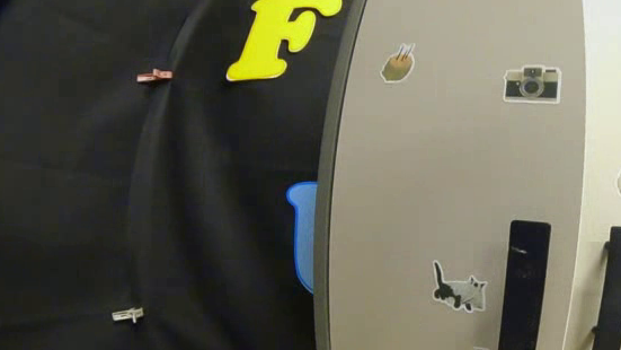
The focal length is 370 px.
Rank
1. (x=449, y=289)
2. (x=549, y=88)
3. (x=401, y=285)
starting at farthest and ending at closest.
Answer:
(x=401, y=285), (x=449, y=289), (x=549, y=88)

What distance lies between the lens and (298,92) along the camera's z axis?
935mm

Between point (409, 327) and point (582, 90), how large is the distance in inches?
11.87

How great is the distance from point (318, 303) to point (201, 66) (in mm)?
916

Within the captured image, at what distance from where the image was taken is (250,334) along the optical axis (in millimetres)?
925

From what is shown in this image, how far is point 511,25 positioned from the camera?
0.273 metres

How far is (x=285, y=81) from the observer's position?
95.2 cm

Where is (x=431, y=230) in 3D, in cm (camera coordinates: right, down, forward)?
(11.1, 5.9, 31.6)

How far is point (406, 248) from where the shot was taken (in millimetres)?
337

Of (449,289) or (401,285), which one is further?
(401,285)

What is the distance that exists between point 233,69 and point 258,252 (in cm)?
57.3

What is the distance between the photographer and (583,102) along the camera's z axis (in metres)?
0.216

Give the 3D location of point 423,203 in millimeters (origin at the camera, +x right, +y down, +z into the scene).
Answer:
(106, 31, 327)

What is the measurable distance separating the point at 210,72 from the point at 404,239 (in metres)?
0.910

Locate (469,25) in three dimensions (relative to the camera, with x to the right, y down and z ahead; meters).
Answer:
(0.139, -0.175, 0.309)

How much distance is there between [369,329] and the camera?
1.183 feet

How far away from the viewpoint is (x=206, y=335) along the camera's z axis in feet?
3.116

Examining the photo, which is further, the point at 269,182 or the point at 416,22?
the point at 269,182

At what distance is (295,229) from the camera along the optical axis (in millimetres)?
903

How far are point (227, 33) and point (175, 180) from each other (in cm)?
50.3

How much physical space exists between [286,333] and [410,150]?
75.8cm

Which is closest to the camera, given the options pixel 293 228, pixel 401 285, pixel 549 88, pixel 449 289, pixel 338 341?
pixel 549 88
